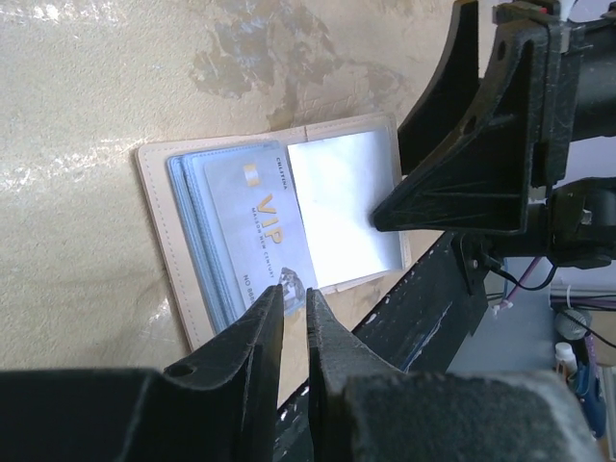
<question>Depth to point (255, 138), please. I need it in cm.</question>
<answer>21.0 cm.</answer>
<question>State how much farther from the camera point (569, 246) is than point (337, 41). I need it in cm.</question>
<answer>10.6 cm.</answer>
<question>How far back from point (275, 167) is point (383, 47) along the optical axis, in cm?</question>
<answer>11.5 cm.</answer>
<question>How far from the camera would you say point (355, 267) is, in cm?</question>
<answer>22.7 cm.</answer>
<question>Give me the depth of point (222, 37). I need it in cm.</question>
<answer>19.9 cm.</answer>
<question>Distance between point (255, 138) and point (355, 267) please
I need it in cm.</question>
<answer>9.5 cm.</answer>
